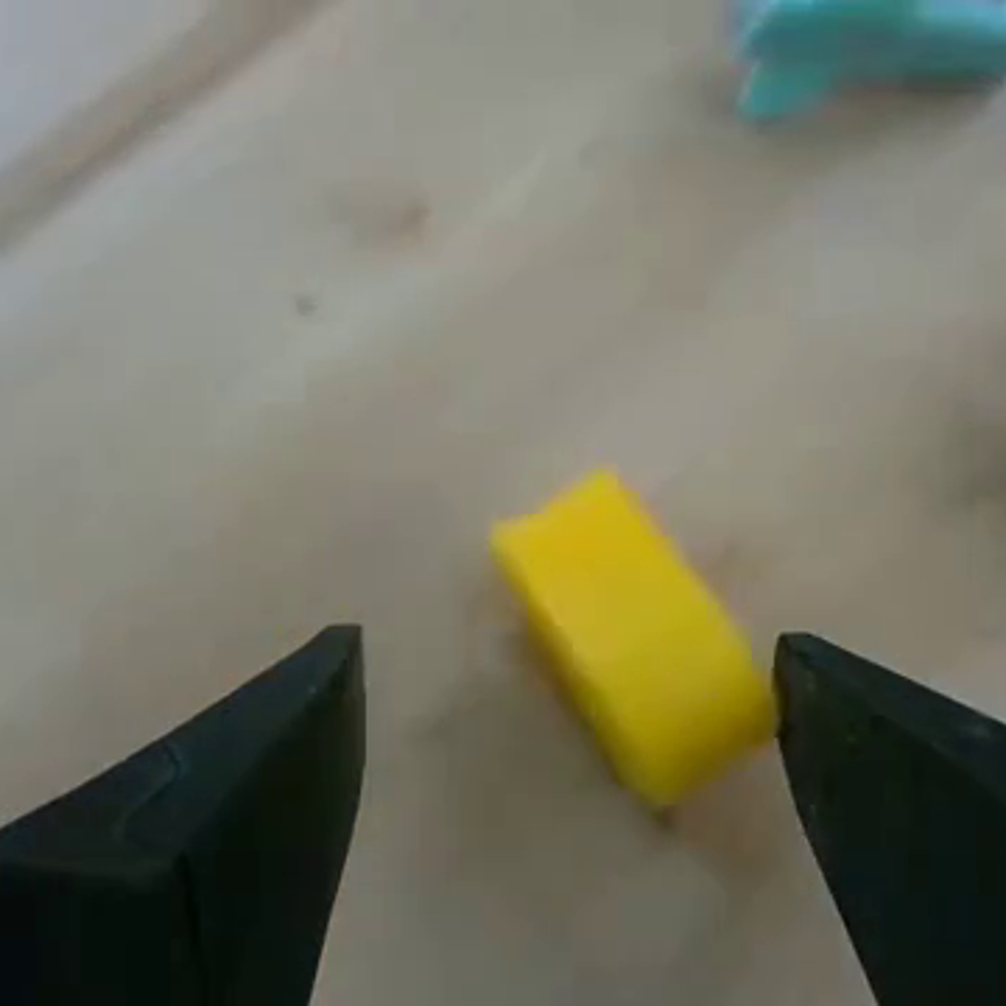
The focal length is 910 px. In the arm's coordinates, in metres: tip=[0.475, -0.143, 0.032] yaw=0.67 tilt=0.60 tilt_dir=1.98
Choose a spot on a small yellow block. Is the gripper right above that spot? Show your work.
Small yellow block: pixel (632, 635)
Where the gripper would land: (513, 683)
Error right in the image: about 0.012 m
Error up in the image: about 0.006 m
Image right, in the arm's axes = (cos(yaw), sin(yaw)) = (cos(0.67), sin(0.67)) = (0.784, 0.621)
Image up, in the arm's axes = (-sin(yaw), cos(yaw)) = (-0.621, 0.784)
Move = error right * image right + error up * image up = 0.012 * (0.784, 0.621) + 0.006 * (-0.621, 0.784) = (0.006, 0.012) m
Target = tip + move = (0.475, -0.143) + (0.006, 0.012) = (0.481, -0.131) m
Distance to move = sqrt(0.006^2 + 0.012^2) = 0.013 m
Lined up (within 0.02 m)? 0.013 < 0.02, so yes
